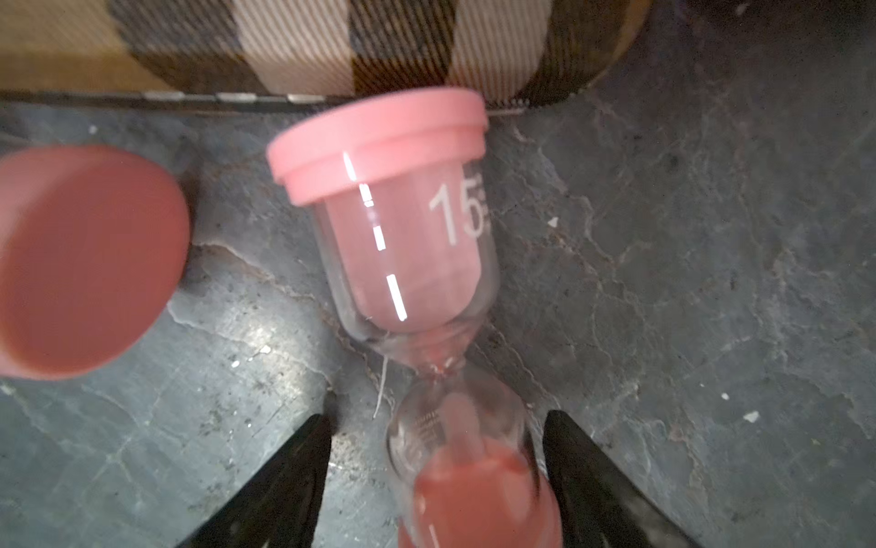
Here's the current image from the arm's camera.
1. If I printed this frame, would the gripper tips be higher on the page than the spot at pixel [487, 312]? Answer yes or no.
No
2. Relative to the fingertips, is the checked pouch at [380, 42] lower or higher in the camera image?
Higher
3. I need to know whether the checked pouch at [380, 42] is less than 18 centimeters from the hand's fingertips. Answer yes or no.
Yes
